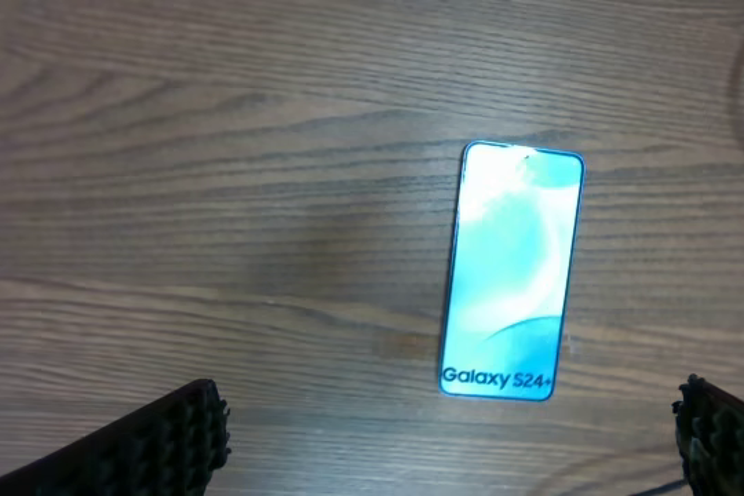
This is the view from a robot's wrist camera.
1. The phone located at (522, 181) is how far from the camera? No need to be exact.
11 inches
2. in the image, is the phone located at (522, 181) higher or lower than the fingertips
higher
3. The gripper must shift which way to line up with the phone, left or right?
right
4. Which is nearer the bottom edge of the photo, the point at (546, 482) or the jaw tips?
the point at (546, 482)
